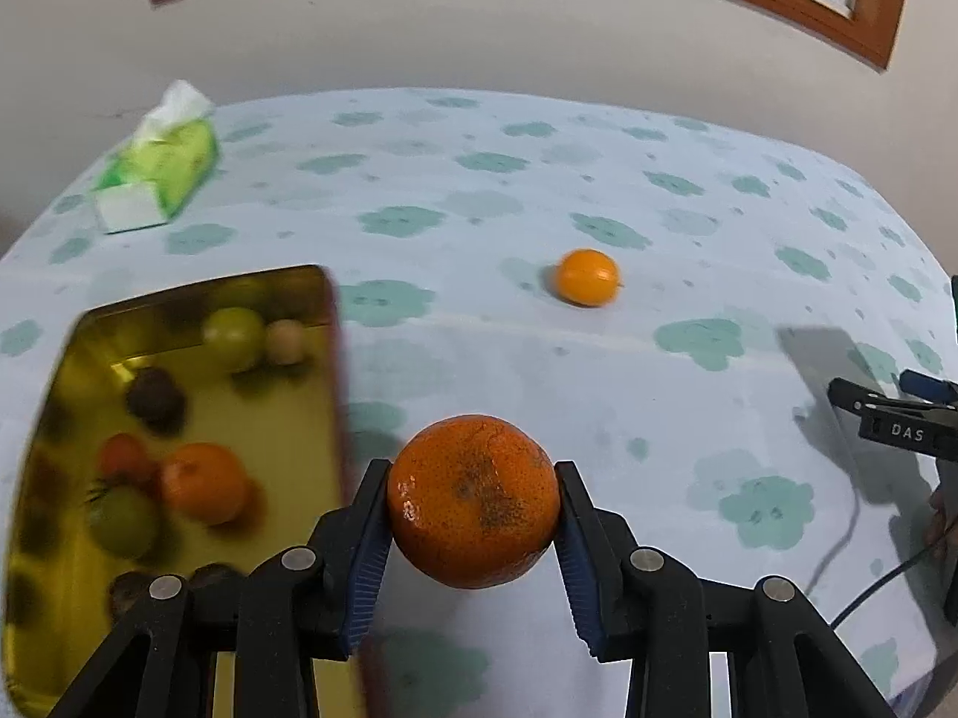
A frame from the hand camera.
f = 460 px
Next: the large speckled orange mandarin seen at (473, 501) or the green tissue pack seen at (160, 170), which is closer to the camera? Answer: The large speckled orange mandarin
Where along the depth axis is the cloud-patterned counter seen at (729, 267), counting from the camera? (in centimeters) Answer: 32.8 cm
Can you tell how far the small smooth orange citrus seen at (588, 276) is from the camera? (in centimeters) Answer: 27.0 cm
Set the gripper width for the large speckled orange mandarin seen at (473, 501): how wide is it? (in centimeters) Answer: 3.9 cm
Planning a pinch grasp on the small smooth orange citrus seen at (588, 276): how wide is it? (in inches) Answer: 1.6 in
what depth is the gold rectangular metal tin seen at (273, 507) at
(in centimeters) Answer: 19.4 cm
